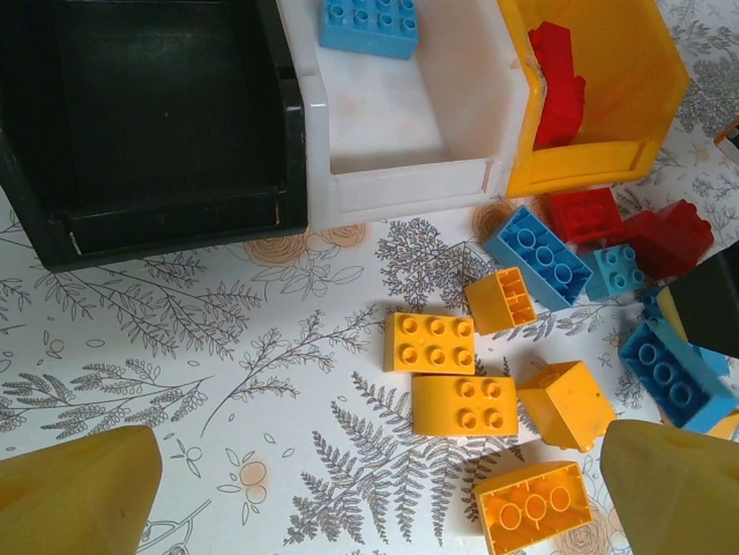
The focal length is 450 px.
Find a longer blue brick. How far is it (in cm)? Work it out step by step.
Pixel: (671, 370)
Edge pixels: (653, 395), (698, 356)
Apparent size = sqrt((698 - 653)^2 + (395 - 356)^2) = 60 px
Physical size ≈ 3.5 cm
Distance from the camera = focal length * physical size / apparent size = 450 * 3.5 / 60 = 26.2 cm
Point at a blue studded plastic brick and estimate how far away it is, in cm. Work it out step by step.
Pixel: (381, 28)
Edge pixels: (320, 29), (417, 29)
Apparent size = 417 - 320 = 97 px
Physical size ≈ 6.4 cm
Distance from the camera = focal length * physical size / apparent size = 450 * 6.4 / 97 = 29.7 cm
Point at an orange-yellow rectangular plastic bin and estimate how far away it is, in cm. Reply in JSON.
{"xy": [625, 52], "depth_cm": 29.6}
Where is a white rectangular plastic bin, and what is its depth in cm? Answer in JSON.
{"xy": [409, 138], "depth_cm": 29.7}
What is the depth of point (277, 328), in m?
0.246
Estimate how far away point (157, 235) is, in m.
0.208
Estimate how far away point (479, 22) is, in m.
0.247
